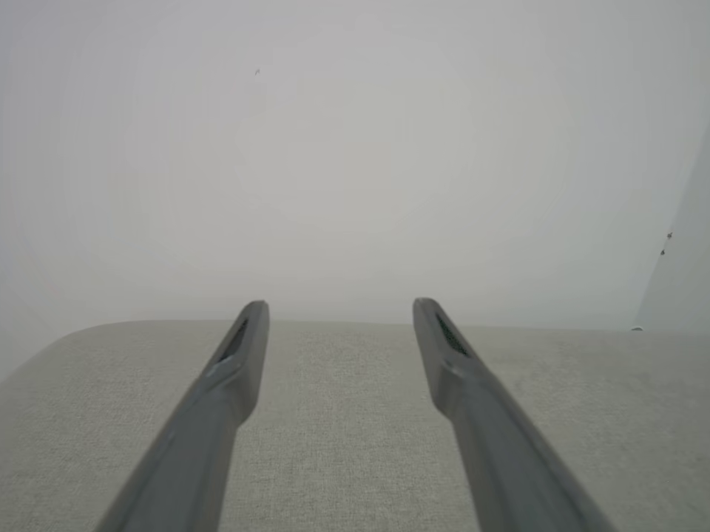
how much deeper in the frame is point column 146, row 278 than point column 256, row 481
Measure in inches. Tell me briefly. 14.2in.
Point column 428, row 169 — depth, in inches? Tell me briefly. I'd say 24.1in.
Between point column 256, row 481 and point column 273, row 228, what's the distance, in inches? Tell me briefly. Around 16.6in.
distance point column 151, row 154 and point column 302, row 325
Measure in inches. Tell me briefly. I'd say 14.1in.
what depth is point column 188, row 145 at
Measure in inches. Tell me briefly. Estimated at 21.8in.
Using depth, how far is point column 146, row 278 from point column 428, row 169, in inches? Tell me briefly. About 20.6in.
